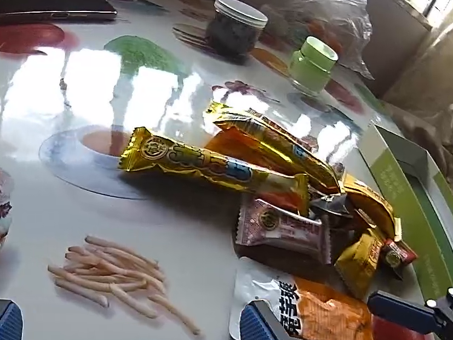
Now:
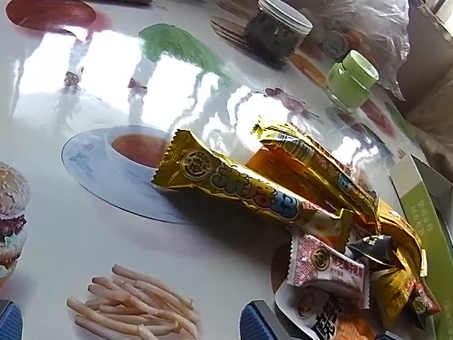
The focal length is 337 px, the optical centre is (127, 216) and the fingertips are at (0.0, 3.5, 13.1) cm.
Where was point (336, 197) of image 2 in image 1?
[292, 166]
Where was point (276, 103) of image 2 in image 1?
[237, 95]
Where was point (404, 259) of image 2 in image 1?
[370, 219]
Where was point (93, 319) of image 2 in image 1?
[70, 280]
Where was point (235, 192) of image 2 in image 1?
[190, 164]
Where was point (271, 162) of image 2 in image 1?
[229, 142]
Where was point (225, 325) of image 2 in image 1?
[191, 284]
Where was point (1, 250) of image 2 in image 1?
out of view
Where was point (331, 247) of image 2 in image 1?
[281, 208]
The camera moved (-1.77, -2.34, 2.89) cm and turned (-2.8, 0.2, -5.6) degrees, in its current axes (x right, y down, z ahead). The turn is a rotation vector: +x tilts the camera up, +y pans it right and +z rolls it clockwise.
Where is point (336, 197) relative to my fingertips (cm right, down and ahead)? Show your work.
Same point in image 1: (292, 166)
Lens distortion: too large to triangulate
Depth ≈ 20.6 cm
Right of the camera ≈ 14.9 cm
Down from the camera ≈ -1.3 cm
Offset = (right, down, depth) - fingertips = (14.9, -1.3, 20.6) - (0.0, 3.5, 13.1) = (14.9, -4.8, 7.5) cm
If I closed now, would that point be between the fingertips? no
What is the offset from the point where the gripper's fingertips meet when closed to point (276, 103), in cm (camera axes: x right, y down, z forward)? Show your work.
Same point in image 1: (237, 95)
Lens distortion: too large to triangulate
Depth ≈ 27.9 cm
Right of the camera ≈ 13.9 cm
Down from the camera ≈ -10.4 cm
Offset = (right, down, depth) - fingertips = (13.9, -10.4, 27.9) - (0.0, 3.5, 13.1) = (13.9, -13.9, 14.8) cm
If I closed now, would that point be between the fingertips? no
